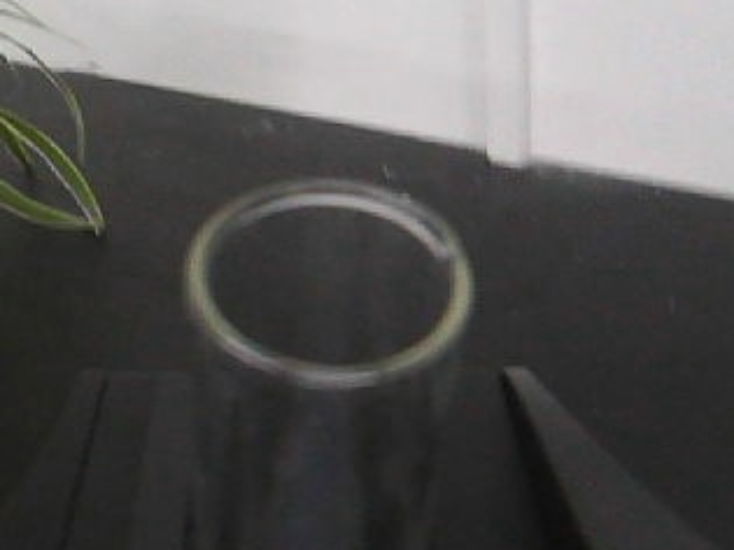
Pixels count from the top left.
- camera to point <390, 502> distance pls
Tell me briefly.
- Close to 3.6 inches.
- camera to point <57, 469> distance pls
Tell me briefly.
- Close to 3.9 inches.
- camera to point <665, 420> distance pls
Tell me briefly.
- Close to 22.3 inches.
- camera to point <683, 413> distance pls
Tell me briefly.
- Close to 22.4 inches.
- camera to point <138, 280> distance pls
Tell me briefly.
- Close to 27.4 inches.
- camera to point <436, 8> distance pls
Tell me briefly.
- Close to 30.5 inches.
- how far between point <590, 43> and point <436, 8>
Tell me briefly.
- Approximately 4.3 inches.
